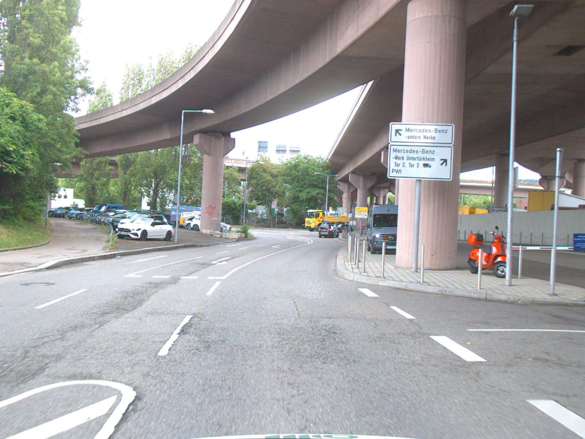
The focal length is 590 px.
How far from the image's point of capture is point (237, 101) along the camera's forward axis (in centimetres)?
4756

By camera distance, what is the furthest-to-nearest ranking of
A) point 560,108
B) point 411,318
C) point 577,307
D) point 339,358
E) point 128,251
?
point 560,108 → point 128,251 → point 577,307 → point 411,318 → point 339,358

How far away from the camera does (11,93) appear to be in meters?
26.1

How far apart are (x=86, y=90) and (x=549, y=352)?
31575mm

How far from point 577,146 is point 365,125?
73.5 ft

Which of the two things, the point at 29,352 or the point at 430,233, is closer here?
the point at 29,352

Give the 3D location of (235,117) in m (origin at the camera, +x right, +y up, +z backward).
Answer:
(-4.66, 7.95, -48.06)

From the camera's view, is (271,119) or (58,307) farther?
(271,119)

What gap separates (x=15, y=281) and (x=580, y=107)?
47.9m

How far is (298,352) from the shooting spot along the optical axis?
722 centimetres

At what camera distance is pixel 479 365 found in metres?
6.63

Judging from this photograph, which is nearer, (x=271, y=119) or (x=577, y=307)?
(x=577, y=307)

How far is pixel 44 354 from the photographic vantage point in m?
6.86

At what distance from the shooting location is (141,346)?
290 inches

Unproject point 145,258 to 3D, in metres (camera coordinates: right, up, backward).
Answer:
(-6.37, -1.61, -25.49)

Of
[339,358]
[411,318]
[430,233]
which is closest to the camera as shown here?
[339,358]

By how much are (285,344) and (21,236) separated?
22.0m

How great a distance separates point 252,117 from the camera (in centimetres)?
4751

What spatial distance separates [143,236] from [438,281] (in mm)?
25339

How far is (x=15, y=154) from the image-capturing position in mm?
25237

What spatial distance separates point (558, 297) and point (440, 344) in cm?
685

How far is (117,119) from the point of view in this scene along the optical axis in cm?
6477

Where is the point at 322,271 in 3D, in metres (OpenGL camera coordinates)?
(1.01, -1.65, -19.73)
